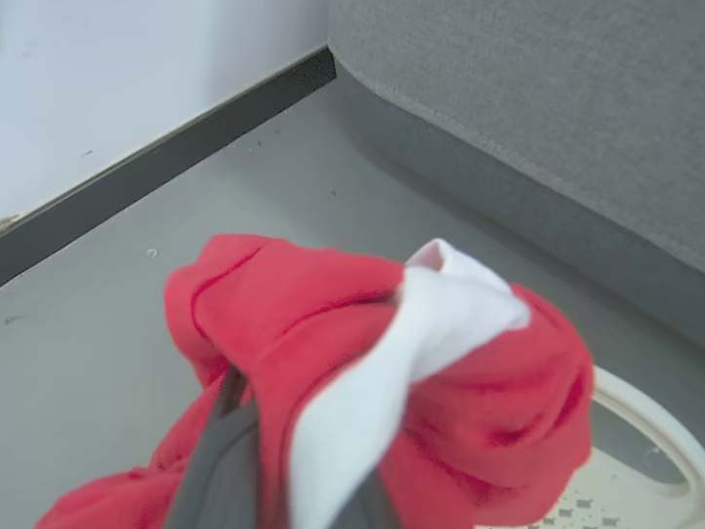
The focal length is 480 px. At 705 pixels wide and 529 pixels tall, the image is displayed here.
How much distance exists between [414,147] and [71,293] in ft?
0.982

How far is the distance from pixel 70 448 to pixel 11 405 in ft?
0.192

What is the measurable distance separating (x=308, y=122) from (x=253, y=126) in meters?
0.070

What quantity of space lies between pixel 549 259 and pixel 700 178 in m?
0.144

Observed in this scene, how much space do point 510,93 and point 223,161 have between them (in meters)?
0.294

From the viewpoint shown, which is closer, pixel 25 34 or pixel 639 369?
pixel 25 34

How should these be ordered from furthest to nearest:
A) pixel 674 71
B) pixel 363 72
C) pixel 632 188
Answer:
pixel 363 72 > pixel 632 188 > pixel 674 71

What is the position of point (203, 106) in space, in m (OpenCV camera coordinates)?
(-0.134, -0.144, 0.423)

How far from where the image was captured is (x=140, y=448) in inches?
12.19

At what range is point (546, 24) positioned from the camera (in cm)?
26.4

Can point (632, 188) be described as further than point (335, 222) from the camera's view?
No

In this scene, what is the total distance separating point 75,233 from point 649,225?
41.8 centimetres

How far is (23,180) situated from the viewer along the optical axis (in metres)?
0.322

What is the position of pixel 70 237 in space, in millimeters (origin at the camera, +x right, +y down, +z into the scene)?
(-243, -24, 388)

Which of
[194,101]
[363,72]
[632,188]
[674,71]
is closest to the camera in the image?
[674,71]

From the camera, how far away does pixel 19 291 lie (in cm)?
36.5

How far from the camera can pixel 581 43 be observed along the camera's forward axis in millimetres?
258

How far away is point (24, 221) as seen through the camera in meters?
0.342

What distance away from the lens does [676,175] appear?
0.858 feet

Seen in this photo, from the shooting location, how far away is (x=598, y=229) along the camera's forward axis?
0.304m

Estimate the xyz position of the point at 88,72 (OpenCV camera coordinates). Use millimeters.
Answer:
(-184, -135, 315)

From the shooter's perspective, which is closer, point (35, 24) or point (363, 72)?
point (35, 24)

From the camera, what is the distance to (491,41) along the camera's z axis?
28.6 cm
